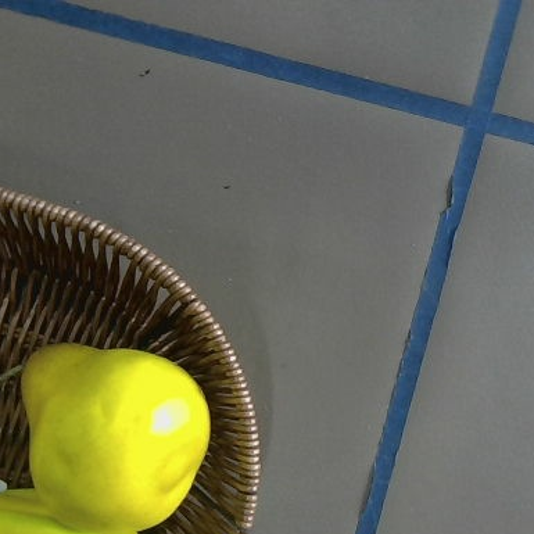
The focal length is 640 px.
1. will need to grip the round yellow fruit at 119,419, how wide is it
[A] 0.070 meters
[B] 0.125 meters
[A] 0.070 meters
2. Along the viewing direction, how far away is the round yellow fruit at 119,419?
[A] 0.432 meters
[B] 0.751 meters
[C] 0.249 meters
[C] 0.249 meters
